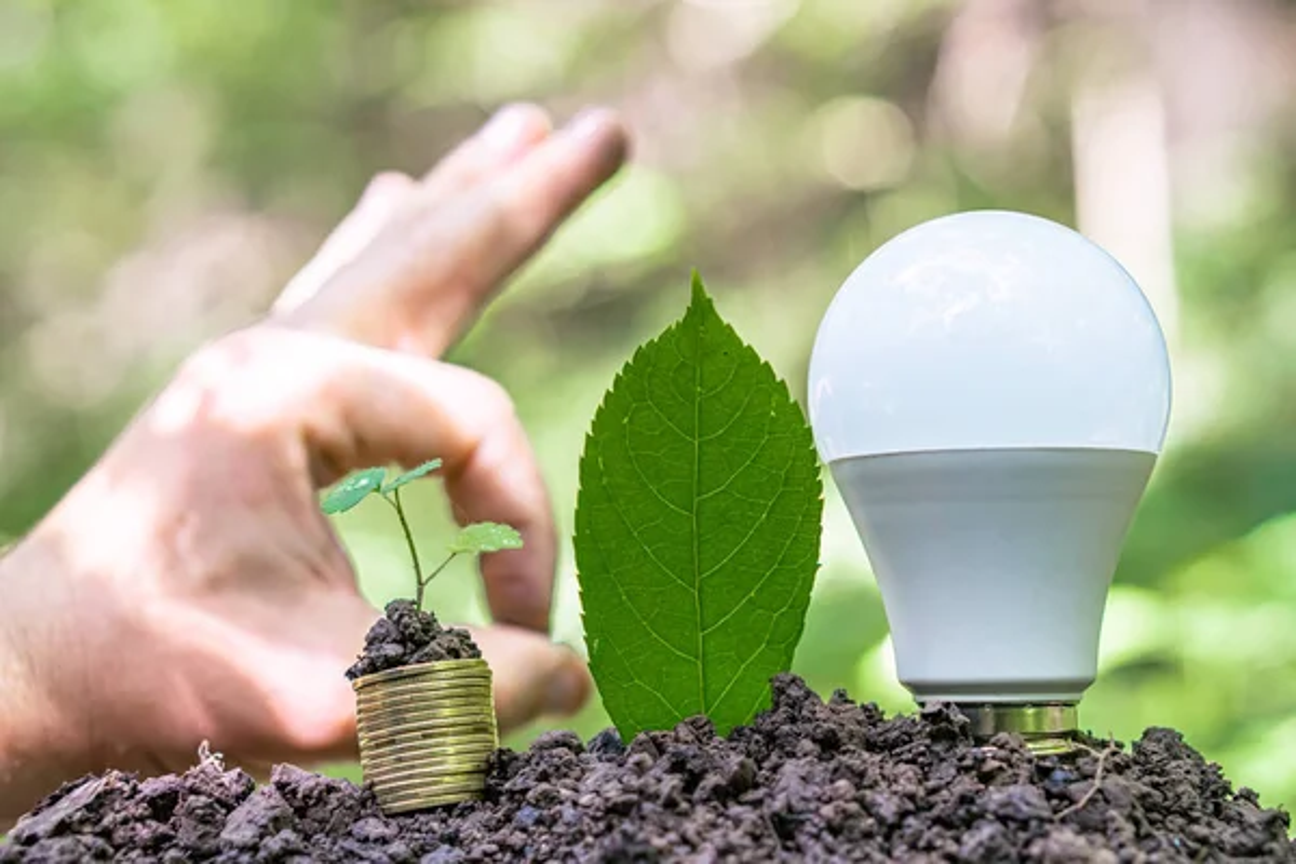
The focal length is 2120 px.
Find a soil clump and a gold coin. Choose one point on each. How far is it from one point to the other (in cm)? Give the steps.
Soil clump: at (409, 642), depth ≈ 36.0 cm
Gold coin: at (424, 672), depth ≈ 35.3 cm
Offset in the image plane ≈ 0.5 cm
Depth offset = 36.0 - 35.3 = 0.7 cm
Total distance = √(offset in the image plane² + depth offset²) = √(0.5² + 0.7²) = 0.9 cm
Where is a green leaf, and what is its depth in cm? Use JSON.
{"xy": [696, 530], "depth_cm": 35.8}
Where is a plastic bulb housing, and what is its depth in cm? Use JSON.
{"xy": [992, 446], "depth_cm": 35.1}
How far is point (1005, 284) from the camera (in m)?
0.354
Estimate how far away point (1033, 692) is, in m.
0.360
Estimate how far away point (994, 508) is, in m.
0.355
